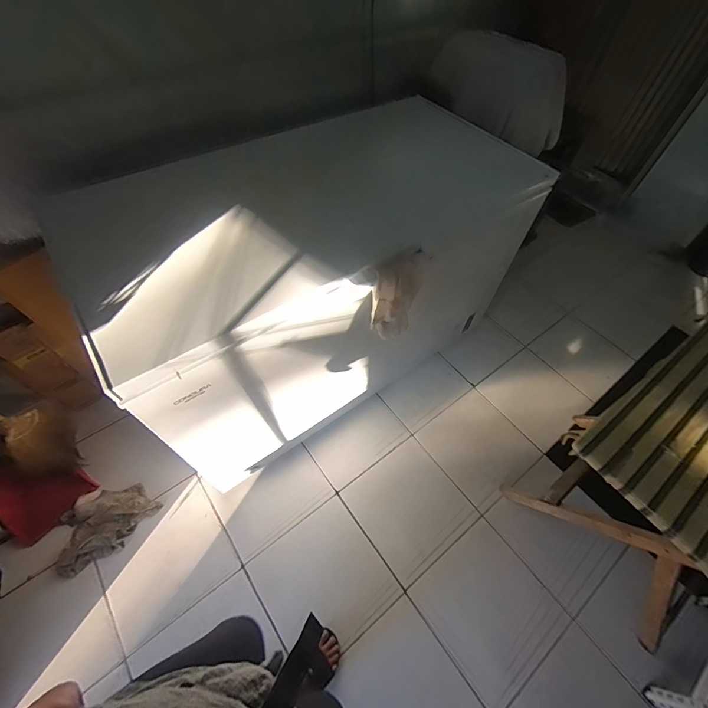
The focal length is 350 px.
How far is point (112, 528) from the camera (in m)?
1.210
